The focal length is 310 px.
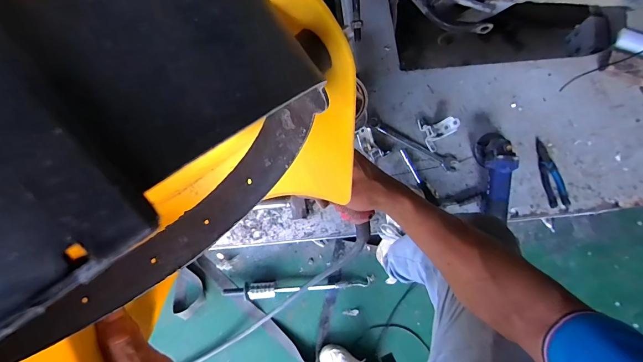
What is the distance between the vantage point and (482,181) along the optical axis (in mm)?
902

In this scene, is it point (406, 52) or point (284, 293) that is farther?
point (406, 52)

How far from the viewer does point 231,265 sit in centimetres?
136.5

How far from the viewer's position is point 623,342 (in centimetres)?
26.3

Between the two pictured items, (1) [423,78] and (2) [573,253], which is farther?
(2) [573,253]

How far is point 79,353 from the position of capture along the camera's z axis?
21.2 centimetres

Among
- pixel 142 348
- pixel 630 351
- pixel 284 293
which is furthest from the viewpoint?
pixel 284 293

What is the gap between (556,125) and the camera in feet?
3.186

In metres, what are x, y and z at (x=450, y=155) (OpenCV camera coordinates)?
(0.381, -0.076, 0.918)

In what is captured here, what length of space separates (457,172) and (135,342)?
2.883ft

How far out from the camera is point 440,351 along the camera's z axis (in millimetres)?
493

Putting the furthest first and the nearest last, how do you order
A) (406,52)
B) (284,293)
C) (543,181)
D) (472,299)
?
(406,52)
(284,293)
(543,181)
(472,299)

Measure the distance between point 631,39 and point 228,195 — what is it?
1424 millimetres

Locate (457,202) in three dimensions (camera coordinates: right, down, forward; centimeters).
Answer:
(39.2, 6.3, 89.5)

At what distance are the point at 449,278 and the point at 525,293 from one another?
0.079 metres

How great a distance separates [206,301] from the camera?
1.321 meters

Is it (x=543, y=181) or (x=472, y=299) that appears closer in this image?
(x=472, y=299)

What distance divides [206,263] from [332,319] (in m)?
0.595

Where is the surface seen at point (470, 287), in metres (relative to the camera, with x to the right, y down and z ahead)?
(0.179, 0.128, 0.374)

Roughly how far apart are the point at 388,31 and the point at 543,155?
60.5cm

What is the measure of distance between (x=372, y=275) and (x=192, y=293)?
789 millimetres

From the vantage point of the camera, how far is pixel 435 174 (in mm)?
915

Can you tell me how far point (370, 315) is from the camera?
1.339 meters
